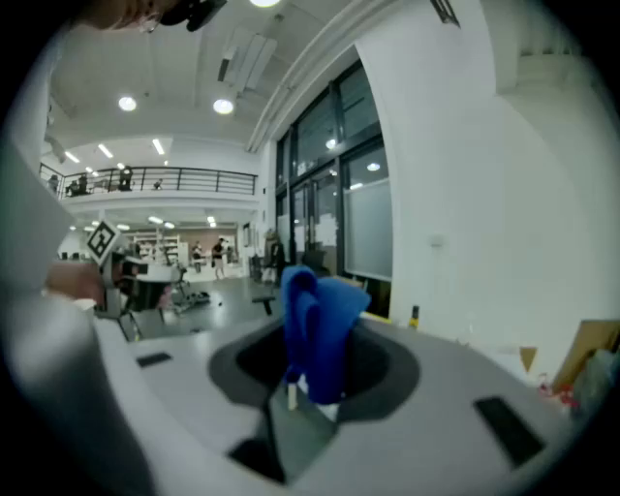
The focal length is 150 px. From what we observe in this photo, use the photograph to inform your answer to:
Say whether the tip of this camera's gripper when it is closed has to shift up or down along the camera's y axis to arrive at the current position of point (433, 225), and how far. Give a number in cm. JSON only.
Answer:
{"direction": "up", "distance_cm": 19.1}

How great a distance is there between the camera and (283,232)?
3.939m

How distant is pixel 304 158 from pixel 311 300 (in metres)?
3.788

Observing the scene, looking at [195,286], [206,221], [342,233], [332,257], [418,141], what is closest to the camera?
[418,141]

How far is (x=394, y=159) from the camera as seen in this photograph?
1.179 metres

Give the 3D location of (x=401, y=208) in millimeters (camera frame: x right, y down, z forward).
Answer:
(804, -306, 1183)

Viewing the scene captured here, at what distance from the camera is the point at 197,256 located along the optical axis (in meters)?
4.989

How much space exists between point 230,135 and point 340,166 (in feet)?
15.233

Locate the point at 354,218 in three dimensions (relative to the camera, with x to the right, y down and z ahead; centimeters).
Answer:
(60.5, -35.4, 207.5)

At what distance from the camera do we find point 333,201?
2356 mm

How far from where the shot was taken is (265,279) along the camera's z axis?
3875 mm

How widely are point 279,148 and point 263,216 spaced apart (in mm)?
2381

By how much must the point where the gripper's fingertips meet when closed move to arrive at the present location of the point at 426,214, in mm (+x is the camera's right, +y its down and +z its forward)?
(939, -282, 896)

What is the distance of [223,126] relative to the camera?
374.5cm

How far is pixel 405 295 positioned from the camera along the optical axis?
3.759 feet

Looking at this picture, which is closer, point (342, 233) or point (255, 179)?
point (342, 233)

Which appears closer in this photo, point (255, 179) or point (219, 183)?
point (219, 183)

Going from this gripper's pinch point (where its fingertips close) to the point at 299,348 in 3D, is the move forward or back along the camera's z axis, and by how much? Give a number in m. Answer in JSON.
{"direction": "back", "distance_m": 0.023}

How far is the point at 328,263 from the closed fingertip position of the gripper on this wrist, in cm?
241.2

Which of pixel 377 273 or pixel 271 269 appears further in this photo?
pixel 271 269

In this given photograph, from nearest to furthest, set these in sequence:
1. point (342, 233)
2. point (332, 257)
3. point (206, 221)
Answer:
1. point (342, 233)
2. point (332, 257)
3. point (206, 221)

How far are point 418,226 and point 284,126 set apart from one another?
181.46 inches

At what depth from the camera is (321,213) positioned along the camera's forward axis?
8.680 feet

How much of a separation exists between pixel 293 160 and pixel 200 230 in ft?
15.470

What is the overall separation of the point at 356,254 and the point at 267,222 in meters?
3.048

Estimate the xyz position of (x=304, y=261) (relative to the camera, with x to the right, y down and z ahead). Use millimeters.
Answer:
(-83, 188, 1460)

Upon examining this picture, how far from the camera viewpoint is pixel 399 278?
1.198 m
